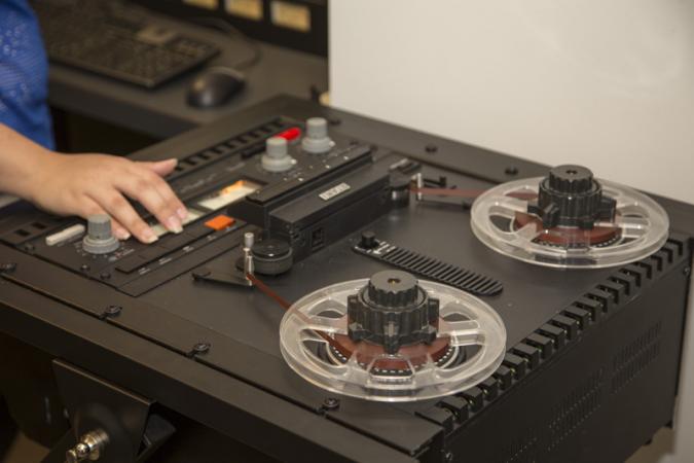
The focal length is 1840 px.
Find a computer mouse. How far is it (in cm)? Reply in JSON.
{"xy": [215, 87], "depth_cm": 214.0}
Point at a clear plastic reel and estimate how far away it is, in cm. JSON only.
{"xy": [417, 371], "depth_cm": 149.6}
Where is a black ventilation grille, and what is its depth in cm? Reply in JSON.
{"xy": [571, 333], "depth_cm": 156.5}
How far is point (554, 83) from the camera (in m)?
1.84
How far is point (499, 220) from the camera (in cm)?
172.6
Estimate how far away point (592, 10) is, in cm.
178.8
